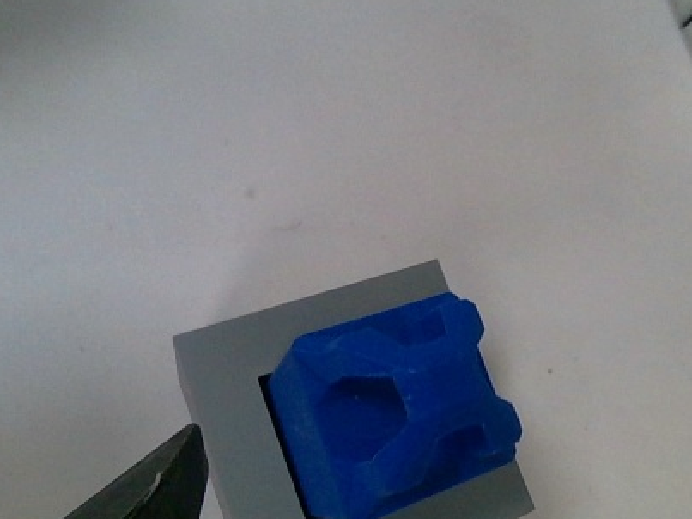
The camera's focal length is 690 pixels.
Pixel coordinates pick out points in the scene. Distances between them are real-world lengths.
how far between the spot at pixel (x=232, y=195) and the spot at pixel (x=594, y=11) 26.8 centimeters.
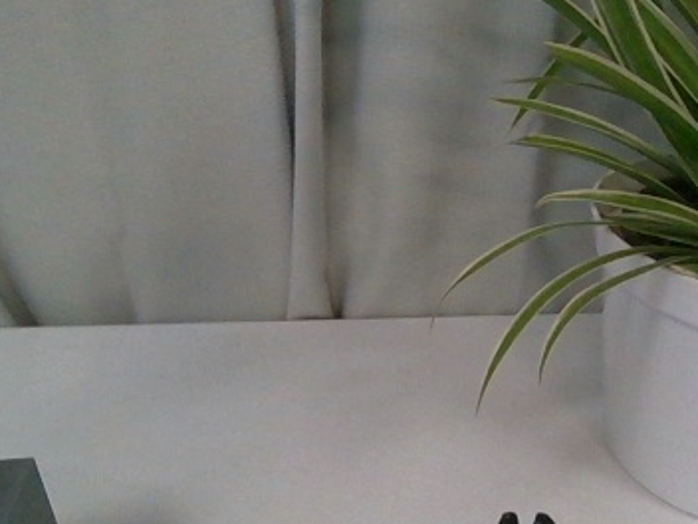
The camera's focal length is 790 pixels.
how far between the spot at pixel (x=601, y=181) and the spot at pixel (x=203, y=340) 29.2 centimeters.
